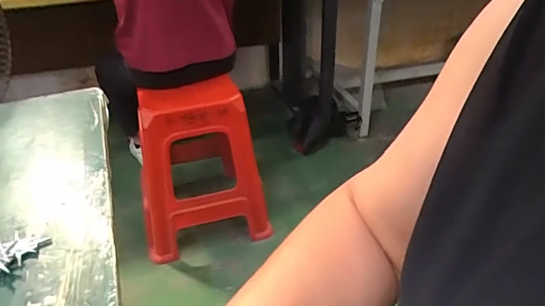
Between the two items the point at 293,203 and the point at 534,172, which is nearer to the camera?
the point at 534,172

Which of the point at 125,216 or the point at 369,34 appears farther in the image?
the point at 369,34

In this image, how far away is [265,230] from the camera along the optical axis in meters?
1.465

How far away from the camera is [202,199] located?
131.1 cm

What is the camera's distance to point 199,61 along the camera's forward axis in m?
1.241

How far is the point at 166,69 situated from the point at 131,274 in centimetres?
58.5

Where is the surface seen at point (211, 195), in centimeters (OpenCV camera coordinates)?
(-17.8, 12.5, 131.6)

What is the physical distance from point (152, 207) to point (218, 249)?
256mm

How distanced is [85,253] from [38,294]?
0.048 meters

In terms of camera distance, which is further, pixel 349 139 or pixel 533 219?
pixel 349 139

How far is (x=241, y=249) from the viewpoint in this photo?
142.2cm

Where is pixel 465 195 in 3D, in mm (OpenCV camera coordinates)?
(90, 20, 212)

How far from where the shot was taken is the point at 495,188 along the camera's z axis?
0.195 meters

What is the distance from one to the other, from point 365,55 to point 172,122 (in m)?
1.179

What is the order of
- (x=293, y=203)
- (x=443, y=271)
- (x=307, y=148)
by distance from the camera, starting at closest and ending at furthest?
(x=443, y=271) < (x=293, y=203) < (x=307, y=148)

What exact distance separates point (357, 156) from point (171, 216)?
90.6cm

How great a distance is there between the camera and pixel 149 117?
1.169 metres

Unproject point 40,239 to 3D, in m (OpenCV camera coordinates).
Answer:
(-0.200, 0.075, 0.391)

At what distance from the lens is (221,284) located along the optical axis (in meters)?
1.280

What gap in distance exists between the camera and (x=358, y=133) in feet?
6.606

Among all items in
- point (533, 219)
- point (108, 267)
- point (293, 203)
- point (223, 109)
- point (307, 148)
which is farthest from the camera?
point (307, 148)

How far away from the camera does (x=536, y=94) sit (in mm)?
196

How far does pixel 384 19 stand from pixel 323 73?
0.812 m
